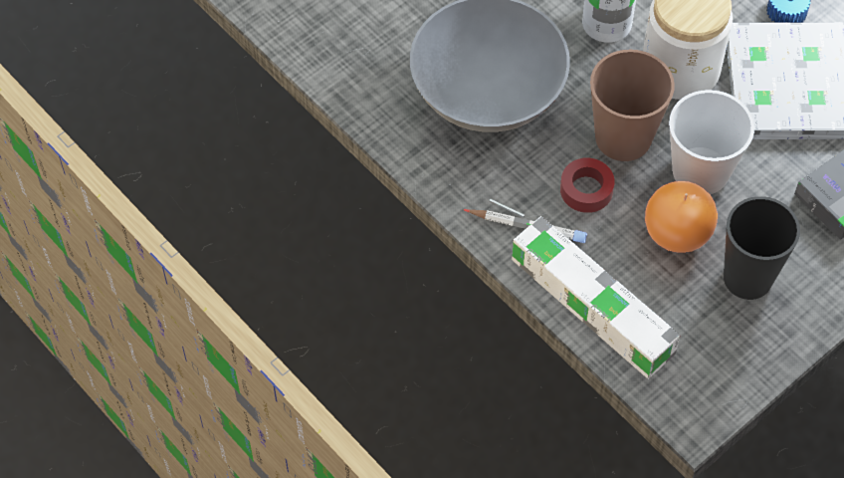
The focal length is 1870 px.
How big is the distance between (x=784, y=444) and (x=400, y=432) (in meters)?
0.50

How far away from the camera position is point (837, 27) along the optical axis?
6.565ft

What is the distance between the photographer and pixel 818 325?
6.042ft

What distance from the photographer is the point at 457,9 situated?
6.475ft

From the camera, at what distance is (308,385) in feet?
8.13

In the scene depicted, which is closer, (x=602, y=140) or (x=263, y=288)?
(x=602, y=140)

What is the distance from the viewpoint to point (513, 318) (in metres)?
2.53

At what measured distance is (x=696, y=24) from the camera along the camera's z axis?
1882 millimetres

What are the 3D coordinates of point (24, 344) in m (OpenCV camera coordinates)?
(-0.533, 0.141, 2.510)

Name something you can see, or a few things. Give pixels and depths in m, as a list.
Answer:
- cup (709, 136): 1.927 m

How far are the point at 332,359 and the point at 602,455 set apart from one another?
0.38 meters

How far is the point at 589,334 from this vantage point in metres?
1.84

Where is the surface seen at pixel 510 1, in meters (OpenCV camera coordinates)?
(0.093, -0.250, 1.971)

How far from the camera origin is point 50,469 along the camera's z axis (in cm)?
241.9

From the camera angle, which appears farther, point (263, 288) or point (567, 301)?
point (263, 288)

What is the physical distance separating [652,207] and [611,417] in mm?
659

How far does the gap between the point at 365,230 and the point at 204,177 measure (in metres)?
0.24

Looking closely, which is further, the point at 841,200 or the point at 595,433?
the point at 595,433
